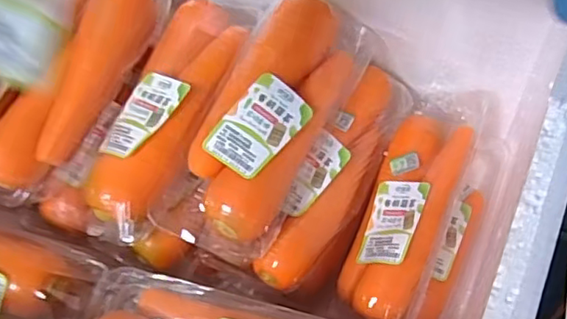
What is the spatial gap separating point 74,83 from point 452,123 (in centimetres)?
33.1

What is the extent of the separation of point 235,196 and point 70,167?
0.16 m

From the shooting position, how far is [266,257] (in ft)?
1.49

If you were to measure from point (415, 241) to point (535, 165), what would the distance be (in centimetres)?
13.2

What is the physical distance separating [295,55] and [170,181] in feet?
0.47

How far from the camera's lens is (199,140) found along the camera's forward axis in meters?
0.47

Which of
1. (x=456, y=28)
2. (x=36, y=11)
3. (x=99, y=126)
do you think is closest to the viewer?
(x=36, y=11)

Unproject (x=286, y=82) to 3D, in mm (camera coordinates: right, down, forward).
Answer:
(5, -59, 480)

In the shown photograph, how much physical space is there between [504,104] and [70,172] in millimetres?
380

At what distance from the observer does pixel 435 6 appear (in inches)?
18.89

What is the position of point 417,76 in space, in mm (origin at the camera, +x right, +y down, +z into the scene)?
(127, -79, 556)

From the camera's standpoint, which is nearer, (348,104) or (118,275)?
(118,275)

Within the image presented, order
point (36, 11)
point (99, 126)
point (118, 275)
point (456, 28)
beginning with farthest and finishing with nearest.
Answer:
1. point (99, 126)
2. point (456, 28)
3. point (118, 275)
4. point (36, 11)

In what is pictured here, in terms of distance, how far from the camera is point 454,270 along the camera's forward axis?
1.641 feet

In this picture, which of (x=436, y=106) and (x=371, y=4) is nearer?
(x=371, y=4)

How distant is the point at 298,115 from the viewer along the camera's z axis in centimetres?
46.9

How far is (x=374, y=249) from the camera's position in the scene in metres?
0.47

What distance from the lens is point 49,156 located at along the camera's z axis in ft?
1.71

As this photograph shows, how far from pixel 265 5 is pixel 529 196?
1.063ft

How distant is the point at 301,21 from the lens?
51.0 centimetres

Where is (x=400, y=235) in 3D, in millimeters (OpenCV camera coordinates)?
(94, 61, 462)

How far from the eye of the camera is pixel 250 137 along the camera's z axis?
0.46 m
